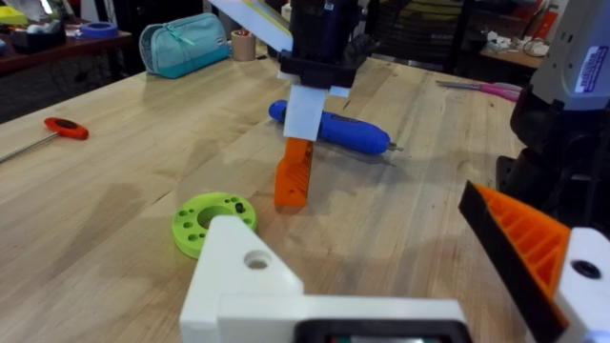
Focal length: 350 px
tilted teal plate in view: no
point (359, 136) depth: 50.0 centimeters
blue screwdriver (x, y): (334, 129)
